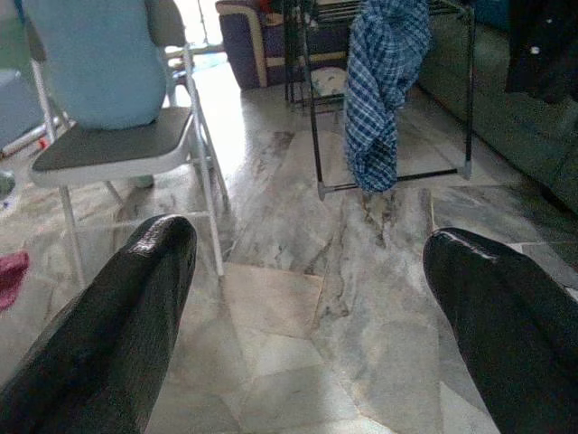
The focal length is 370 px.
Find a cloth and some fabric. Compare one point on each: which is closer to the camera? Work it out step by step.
Cloth: at (390, 32), depth: about 63.3 cm
Fabric: at (103, 59), depth: about 86.3 cm
Comparison: 63.3 < 86.3
Answer: cloth
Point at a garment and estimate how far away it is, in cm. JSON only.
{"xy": [543, 71], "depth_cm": 73.4}
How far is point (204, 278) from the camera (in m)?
1.00
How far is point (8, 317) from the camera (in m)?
0.92
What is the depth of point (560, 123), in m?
1.00
